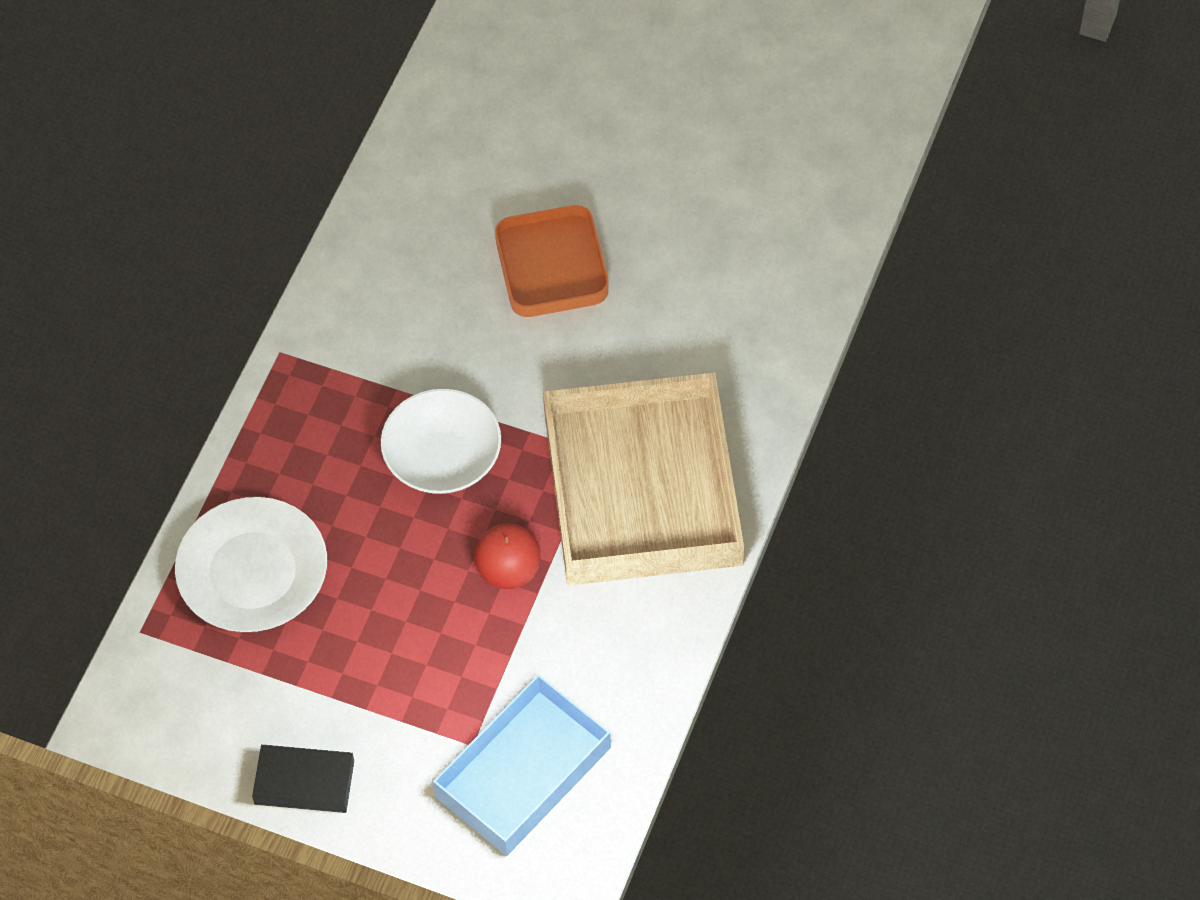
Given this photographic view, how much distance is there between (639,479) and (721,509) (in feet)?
0.354

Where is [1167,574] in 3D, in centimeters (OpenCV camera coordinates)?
(85.8, 18.8, 457.8)

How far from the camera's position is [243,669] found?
357.4 cm

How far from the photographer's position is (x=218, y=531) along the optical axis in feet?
11.990

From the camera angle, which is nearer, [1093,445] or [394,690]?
[394,690]

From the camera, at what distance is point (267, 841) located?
291.7 cm

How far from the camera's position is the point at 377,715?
11.623ft

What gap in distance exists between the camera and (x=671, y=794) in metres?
4.410

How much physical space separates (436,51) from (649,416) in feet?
2.069

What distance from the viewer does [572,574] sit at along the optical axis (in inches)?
141.73

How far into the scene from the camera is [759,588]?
15.009 feet

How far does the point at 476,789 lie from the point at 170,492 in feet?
4.359

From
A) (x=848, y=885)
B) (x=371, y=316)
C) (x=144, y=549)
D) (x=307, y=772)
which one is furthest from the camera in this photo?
(x=144, y=549)

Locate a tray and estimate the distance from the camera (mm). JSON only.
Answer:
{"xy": [642, 479], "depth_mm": 3692}

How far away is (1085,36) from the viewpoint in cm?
508.2

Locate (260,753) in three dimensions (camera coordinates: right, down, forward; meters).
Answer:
(-0.392, 0.350, 3.492)

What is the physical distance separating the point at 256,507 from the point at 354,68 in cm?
157.3

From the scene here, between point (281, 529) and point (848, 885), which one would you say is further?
point (848, 885)
